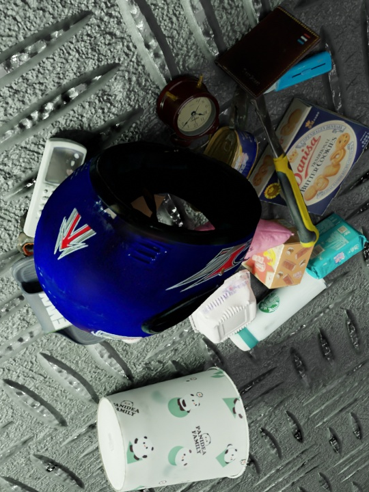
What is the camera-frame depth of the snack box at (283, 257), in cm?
116.3
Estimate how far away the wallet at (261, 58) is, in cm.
88.7
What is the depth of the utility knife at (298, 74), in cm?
94.3
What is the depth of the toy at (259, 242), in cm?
104.9
